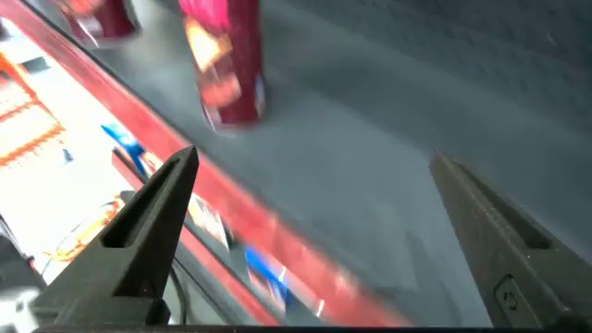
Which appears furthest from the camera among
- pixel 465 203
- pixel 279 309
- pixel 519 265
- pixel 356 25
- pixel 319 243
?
pixel 279 309

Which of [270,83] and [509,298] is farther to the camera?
[270,83]

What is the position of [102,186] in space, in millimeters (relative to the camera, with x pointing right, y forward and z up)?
(-857, 1331, -89)

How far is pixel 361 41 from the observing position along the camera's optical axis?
17.75 inches

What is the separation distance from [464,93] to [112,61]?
462 mm

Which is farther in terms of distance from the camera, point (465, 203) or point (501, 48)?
point (501, 48)

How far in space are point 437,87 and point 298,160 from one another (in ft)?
0.746

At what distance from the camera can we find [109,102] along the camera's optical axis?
375 mm

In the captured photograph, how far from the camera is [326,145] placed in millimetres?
313

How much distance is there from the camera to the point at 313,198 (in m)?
0.269

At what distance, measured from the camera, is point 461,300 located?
21.6 cm

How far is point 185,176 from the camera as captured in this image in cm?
10.7

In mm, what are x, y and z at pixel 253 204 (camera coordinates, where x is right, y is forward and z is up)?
(-36, 263, -34)

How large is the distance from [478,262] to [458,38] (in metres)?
0.374

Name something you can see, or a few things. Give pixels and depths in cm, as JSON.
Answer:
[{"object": "standing can", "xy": [231, 64], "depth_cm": 24.9}]

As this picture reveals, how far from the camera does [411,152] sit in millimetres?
312

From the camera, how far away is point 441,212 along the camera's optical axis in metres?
0.265
